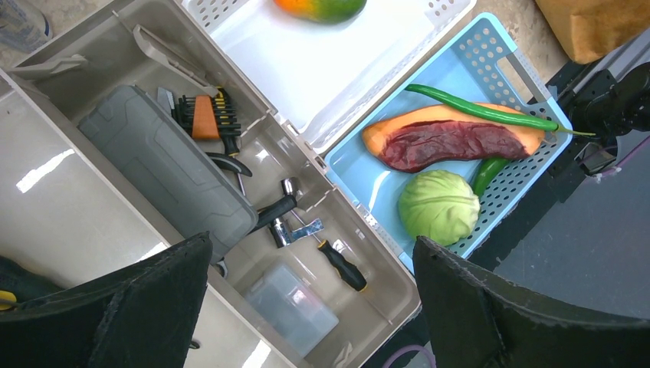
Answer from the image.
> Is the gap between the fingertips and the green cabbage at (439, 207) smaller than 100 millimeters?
No.
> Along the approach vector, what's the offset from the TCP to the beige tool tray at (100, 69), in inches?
9.3 inches.
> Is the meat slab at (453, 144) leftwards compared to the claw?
No.
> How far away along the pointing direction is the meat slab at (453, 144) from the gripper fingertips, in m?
0.264 meters.
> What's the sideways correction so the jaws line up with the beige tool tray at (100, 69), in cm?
Left: 23.1 centimeters.
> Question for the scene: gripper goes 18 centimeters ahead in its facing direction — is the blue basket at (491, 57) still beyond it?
Yes.
